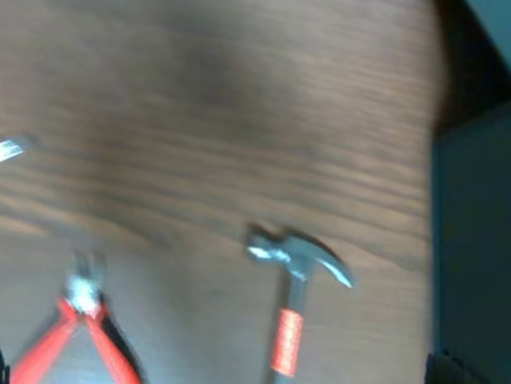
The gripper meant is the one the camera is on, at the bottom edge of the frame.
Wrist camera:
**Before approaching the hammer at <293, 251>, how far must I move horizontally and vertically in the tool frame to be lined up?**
4.6 cm to the right, then 6.5 cm down

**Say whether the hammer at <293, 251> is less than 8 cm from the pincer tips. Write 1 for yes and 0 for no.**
0

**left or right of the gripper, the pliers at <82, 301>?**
left

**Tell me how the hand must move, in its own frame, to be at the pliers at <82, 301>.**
7.5 cm to the left, then 7.9 cm down, then 12.6 cm forward

